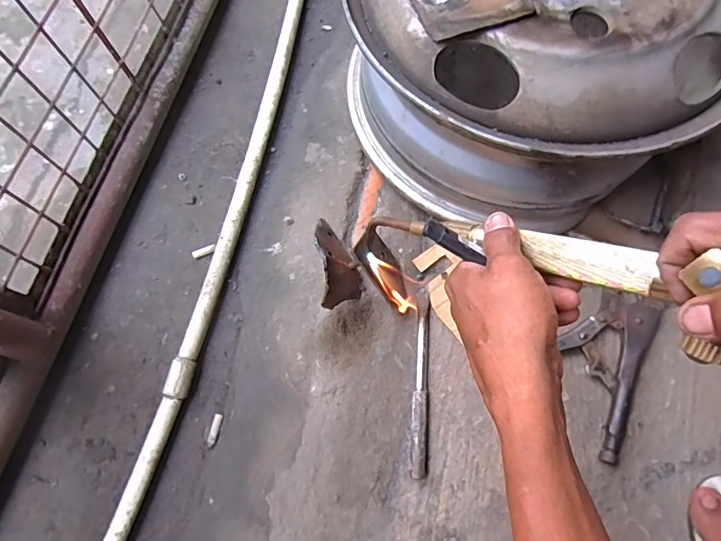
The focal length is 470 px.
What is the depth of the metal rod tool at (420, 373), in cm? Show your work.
Opposite edges: (421, 289), (417, 479)
Actual size parallel to the image plane ≈ 20.9 cm
Apparent size = √((421 - 417)² + (479 - 289)²) = 190 px
Depth = focal length · actual size / apparent size = 470 · 20.9 / 190 = 51.7 cm
